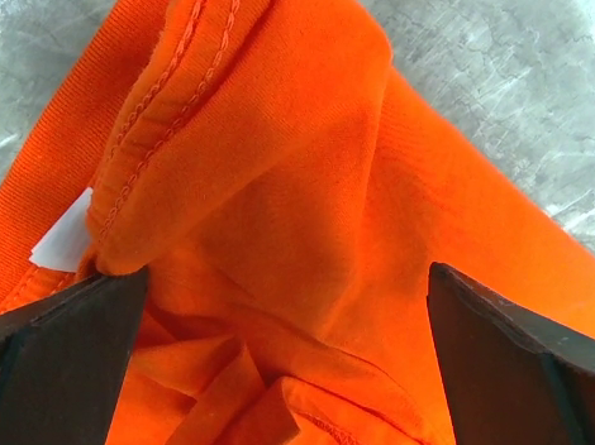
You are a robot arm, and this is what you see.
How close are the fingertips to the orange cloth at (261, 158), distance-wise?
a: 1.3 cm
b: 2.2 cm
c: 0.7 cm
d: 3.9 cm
d
